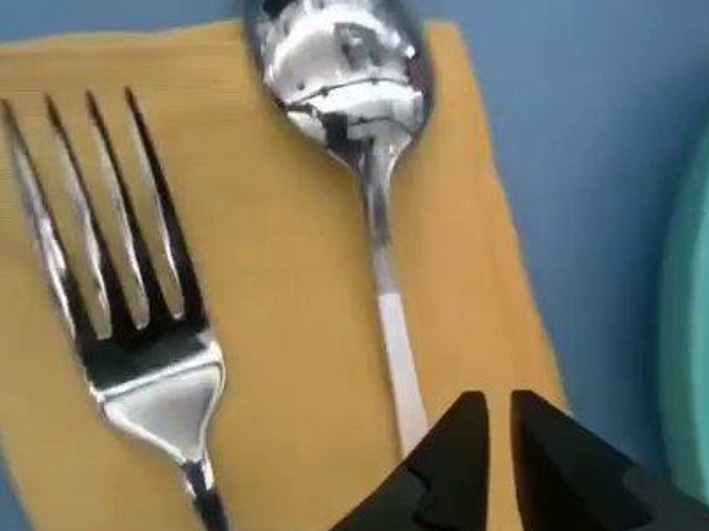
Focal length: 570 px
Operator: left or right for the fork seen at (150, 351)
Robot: left
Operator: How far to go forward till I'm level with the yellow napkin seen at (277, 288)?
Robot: 0.03 meters
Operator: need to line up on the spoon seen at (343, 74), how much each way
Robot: left 0.03 meters, then up 0.06 meters
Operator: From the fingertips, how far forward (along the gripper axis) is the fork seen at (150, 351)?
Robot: 0.01 meters
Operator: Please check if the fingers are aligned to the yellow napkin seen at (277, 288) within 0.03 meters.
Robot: no
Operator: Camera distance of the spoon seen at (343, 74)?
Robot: 0.13 meters
